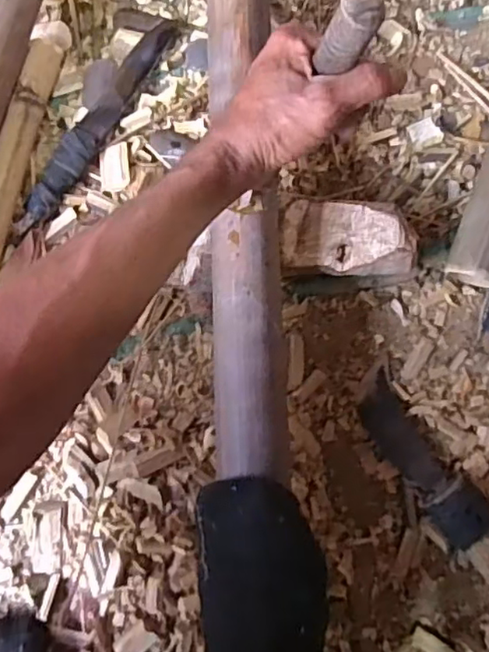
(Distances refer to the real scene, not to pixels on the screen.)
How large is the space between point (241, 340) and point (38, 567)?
0.964ft

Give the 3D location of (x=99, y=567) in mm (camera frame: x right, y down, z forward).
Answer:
(-135, 216, 615)

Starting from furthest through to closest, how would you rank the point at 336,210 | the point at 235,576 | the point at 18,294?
the point at 336,210 > the point at 235,576 > the point at 18,294

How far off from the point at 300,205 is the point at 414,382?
21.3 centimetres

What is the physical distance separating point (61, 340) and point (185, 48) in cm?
45.1

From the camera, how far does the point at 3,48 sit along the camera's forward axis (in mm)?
555

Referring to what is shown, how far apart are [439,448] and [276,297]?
0.230 m

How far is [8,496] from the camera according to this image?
61.7cm

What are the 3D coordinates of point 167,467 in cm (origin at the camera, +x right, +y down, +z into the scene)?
(-7.5, 13.0, 61.9)

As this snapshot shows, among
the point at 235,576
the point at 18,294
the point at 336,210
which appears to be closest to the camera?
the point at 18,294

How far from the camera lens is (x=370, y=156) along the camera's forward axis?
63.7 cm

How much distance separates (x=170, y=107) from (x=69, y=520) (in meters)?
0.423

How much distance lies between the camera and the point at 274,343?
1.776 feet

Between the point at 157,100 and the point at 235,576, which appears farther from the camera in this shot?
the point at 157,100

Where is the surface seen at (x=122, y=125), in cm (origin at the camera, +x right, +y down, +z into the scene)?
(-13.1, -21.5, 62.3)

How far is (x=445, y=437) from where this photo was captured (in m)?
0.632

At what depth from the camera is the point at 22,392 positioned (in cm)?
29.5

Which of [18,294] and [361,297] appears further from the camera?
[361,297]

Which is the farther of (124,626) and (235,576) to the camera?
(124,626)

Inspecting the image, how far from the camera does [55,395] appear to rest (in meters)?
0.316

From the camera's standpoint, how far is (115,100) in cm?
62.3

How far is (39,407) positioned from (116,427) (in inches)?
12.45

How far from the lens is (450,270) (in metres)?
0.608
